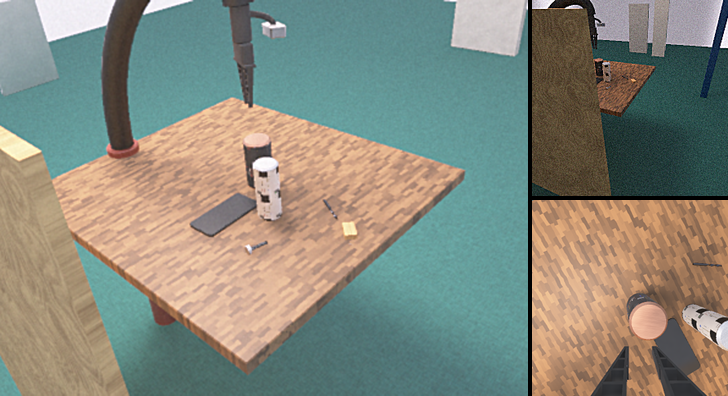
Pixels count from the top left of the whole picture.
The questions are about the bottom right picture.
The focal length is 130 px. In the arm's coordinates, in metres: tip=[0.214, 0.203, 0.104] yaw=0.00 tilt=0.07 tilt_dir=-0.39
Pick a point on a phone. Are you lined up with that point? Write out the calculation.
Phone: pixel (678, 348)
Spot straight below the gripper: (634, 325)
Offset right in the picture ≈ 0.125 m
Offset up in the picture ≈ -0.107 m
Picture right, in the arm's axes = (cos(yaw), sin(yaw)) = (cos(0.00), sin(0.00)) = (1.000, 0.000)
Picture up, in the arm's axes = (-sin(yaw), cos(yaw)) = (0.000, 1.000)
Move = offset right × picture right + offset up × picture up = 0.125 × (1.000, 0.000) + (-0.107) × (0.000, 1.000) = (0.125, -0.107) m
Target = tip + move = (0.214, 0.203) + (0.125, -0.107) = (0.339, 0.096) m
Length of the move = √(0.125² + (-0.107)²) = 0.165 m
Lined up (within 0.02 m)? 0.165 ≥ 0.02, so no
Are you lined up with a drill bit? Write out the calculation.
Drill bit: pixel (706, 264)
Spot straight below the gripper: (634, 325)
Offset right in the picture ≈ 0.197 m
Offset up in the picture ≈ 0.108 m
Picture right, in the arm's axes = (cos(yaw), sin(yaw)) = (cos(0.00), sin(0.00)) = (1.000, 0.000)
Picture up, in the arm's axes = (-sin(yaw), cos(yaw)) = (0.000, 1.000)
Move = offset right × picture right + offset up × picture up = 0.197 × (1.000, 0.000) + 0.108 × (0.000, 1.000) = (0.197, 0.108) m
Target = tip + move = (0.214, 0.203) + (0.197, 0.108) = (0.411, 0.311) m
Length of the move = √(0.197² + 0.108²) = 0.225 m
Lined up (within 0.02 m)? 0.225 ≥ 0.02, so no
